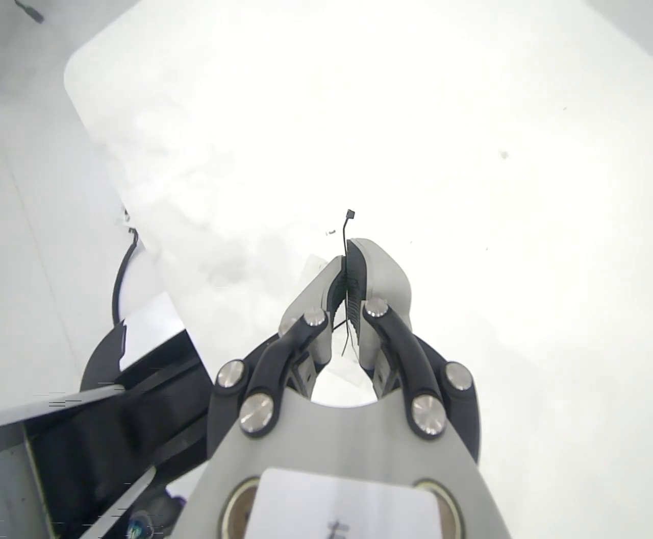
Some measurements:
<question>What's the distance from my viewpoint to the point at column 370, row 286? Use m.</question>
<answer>Approximately 0.093 m.</answer>
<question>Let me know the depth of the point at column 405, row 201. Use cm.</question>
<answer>Approximately 25.7 cm.</answer>
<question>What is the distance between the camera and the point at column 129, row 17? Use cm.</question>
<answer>Approximately 34.2 cm.</answer>
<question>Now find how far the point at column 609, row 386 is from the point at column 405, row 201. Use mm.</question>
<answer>Approximately 257 mm.</answer>
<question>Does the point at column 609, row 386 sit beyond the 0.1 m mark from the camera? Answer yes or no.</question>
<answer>Yes.</answer>
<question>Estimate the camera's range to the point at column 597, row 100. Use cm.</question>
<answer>Approximately 23.5 cm.</answer>
